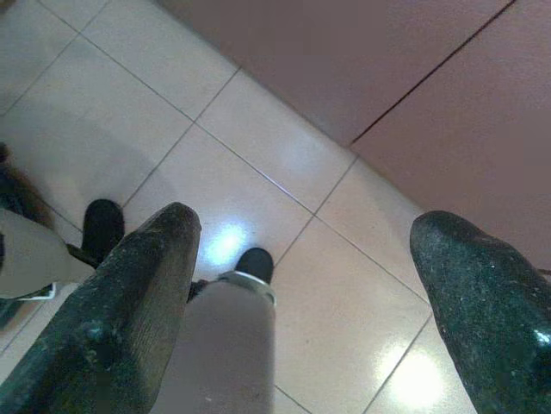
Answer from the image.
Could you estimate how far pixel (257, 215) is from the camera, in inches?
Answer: The camera is separated from pixel (257, 215) by 26.5 inches.
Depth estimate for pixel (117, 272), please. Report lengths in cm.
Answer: In camera coordinates, pixel (117, 272) has a depth of 6.3 centimetres.
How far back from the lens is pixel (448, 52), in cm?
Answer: The z-distance from the camera to pixel (448, 52) is 31.9 centimetres.
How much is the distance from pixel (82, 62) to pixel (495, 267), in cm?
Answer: Straight-line distance, pixel (82, 62) to pixel (495, 267): 81.2 centimetres.
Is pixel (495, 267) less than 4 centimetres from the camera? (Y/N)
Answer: N
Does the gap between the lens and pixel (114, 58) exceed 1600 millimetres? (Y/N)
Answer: N
